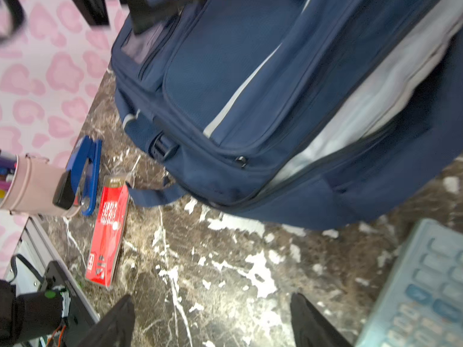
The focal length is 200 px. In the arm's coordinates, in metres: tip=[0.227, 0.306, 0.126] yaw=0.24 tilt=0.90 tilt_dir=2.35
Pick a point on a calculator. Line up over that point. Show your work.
Calculator: pixel (434, 314)
Where the gripper would land: (277, 262)
Gap right in the picture ≈ 0.098 m
Gap up in the picture ≈ -0.021 m
Picture right, in the arm's axes = (cos(yaw), sin(yaw)) = (cos(0.24), sin(0.24)) = (0.971, 0.238)
Picture up, in the arm's axes = (-sin(yaw), cos(yaw)) = (-0.238, 0.971)
Move = gap right × picture right + gap up × picture up = 0.098 × (0.971, 0.238) + (-0.021) × (-0.238, 0.971) = (0.100, 0.003) m
New position = tip + move = (0.227, 0.306) + (0.100, 0.003) = (0.327, 0.309) m
Length of the move = √(0.100² + 0.003²) = 0.100 m
Lined up before moving (within 0.02 m)? 0.100 ≥ 0.02, so no
